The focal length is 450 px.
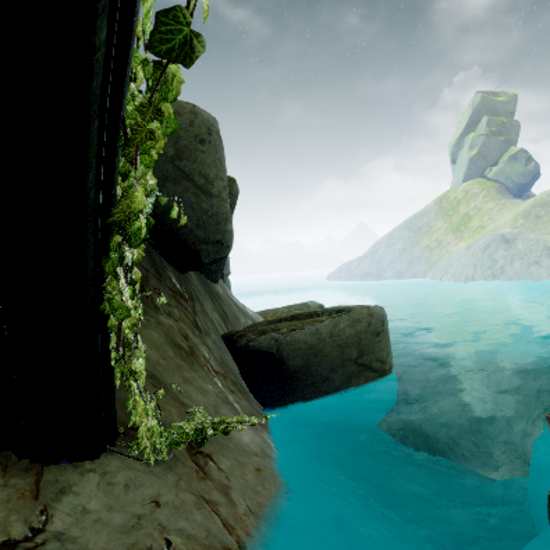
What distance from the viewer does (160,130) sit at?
2583 mm

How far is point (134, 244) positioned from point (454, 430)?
78.0 feet

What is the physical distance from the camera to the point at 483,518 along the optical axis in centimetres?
683

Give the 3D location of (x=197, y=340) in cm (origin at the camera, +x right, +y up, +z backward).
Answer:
(-121, -107, -736)

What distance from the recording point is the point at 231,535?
13.1 feet

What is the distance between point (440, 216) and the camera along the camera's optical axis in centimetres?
5790

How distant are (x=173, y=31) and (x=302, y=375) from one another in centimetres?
659

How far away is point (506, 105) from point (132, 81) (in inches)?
2815

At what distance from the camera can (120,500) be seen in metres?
3.94

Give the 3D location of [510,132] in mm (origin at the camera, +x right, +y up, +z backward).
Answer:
(33691, 20245, -60602)

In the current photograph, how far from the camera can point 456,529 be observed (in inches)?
257

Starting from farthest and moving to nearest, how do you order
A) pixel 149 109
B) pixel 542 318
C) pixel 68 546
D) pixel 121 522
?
pixel 542 318 > pixel 121 522 > pixel 68 546 > pixel 149 109

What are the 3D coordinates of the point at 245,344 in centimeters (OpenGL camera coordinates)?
(-47, -123, -787)

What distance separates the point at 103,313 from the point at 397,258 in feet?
189

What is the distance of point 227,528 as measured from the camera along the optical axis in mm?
4044

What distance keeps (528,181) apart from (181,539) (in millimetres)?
62856

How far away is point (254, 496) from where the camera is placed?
4.61 m

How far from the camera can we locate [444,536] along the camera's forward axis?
6219mm

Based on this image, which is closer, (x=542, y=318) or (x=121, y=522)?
(x=121, y=522)

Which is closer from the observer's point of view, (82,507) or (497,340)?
(82,507)

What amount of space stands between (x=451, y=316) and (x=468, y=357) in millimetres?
7097

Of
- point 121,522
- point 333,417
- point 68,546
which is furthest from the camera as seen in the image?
point 333,417

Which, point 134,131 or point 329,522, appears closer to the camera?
point 134,131
